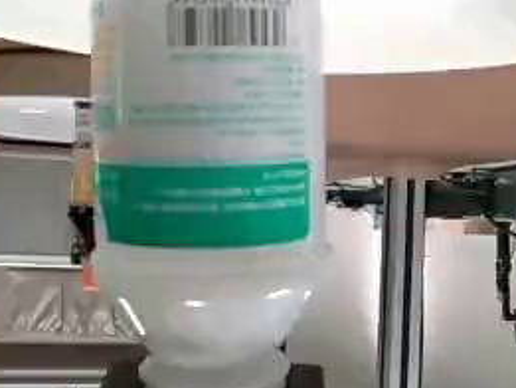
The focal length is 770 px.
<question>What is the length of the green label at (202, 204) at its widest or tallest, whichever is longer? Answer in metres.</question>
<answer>0.035 metres, roughly.</answer>
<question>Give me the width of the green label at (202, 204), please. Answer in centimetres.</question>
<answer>Something like 1.3 centimetres.</answer>
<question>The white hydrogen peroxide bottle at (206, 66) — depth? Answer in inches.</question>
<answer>4.9 inches.</answer>
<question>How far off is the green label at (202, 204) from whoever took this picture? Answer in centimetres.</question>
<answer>12.4 centimetres, roughly.</answer>
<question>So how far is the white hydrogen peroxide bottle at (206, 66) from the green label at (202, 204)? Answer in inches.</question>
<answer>Roughly 0.9 inches.</answer>
